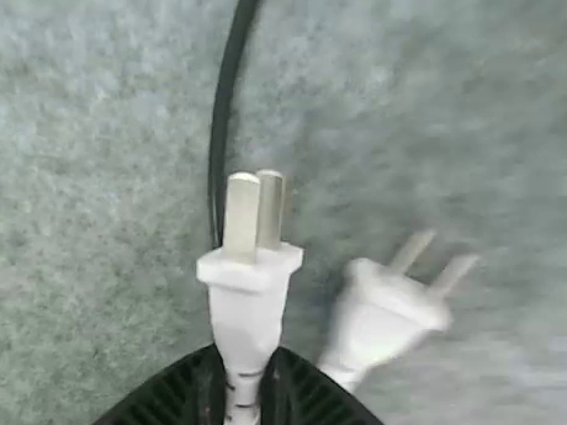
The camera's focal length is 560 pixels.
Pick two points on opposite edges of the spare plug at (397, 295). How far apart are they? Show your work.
Actual size ≈ 4.6 cm
Endpoints: (360, 382), (425, 232)
Size in pixels = √((425 − 360)² + (382 − 232)²) = 163 px
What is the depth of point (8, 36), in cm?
12.1
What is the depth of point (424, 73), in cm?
13.2
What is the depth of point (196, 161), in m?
0.13
